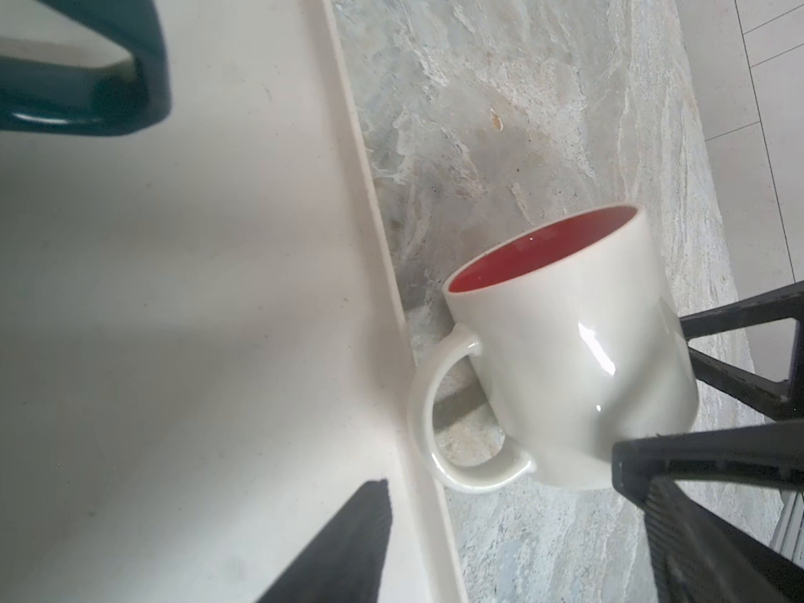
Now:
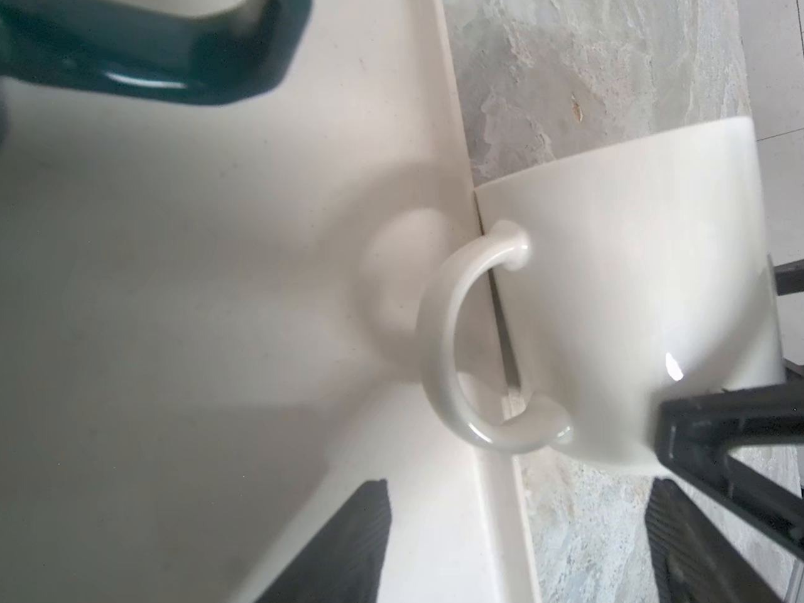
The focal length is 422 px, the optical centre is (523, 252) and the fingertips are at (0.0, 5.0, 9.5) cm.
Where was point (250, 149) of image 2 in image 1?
[164, 171]
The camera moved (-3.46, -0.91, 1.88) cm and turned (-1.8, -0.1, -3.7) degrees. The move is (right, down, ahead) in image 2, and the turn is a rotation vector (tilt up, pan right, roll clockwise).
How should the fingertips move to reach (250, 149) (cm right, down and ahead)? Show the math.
In image 1: (164, 171)
Lens distortion: small
Corrected for the turn = (164, 171) rotated by (1.8, 0.1, 3.7) degrees = (169, 134)
Parallax in x = 169 − 250 = -81 px
Pixels from centre = 169 − 523 = -354 px
Depth = (focal length × move right − pixels from centre × move ahead) / parallax = (422 × (-3.46) − (-354) × 1.88) / (-81) = (-1460.12 − (-665.52)) / (-81) = -794.6 / (-81) = 9.8 cm
Right of the camera = (x − centre x) × depth / focal length = (250 − 523) × 9.8 / 422 = -6.3 cm
Down from the camera = (y − centre y) × depth / focal length = (149 − 252) × 9.8 / 422 = -2.4 cm
Offset = (right, down, depth) − fingertips = (-6.3, -2.4, 9.8) − (0.0, 5.0, 9.5) = (-6.3, -7.4, 0.3) cm
Between the fingers? no
